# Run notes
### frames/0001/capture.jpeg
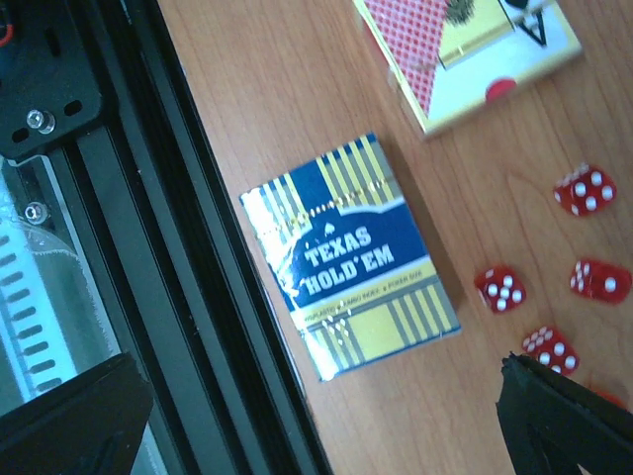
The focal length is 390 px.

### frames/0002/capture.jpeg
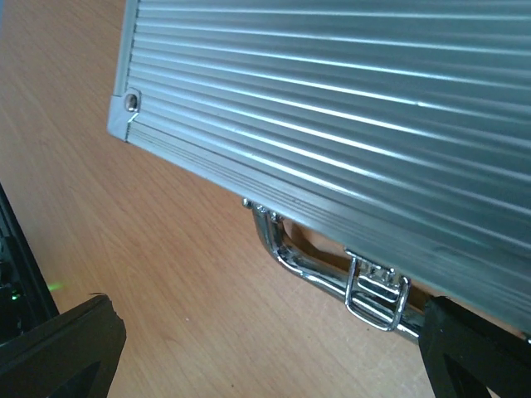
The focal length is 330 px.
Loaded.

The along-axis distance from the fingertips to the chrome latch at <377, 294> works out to 1.5 cm.
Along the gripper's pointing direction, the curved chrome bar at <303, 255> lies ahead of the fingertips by 4.2 cm.
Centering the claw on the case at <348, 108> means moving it 1.5 cm to the right and 6.1 cm up.
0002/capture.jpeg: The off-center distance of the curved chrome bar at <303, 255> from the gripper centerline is 1.4 cm to the right.
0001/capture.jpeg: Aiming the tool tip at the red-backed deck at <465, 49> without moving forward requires 5.5 cm to the right and 7.3 cm up.
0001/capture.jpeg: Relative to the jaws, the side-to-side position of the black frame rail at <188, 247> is 7.0 cm to the left.
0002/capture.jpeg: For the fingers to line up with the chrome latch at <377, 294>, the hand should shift 3.7 cm to the right.
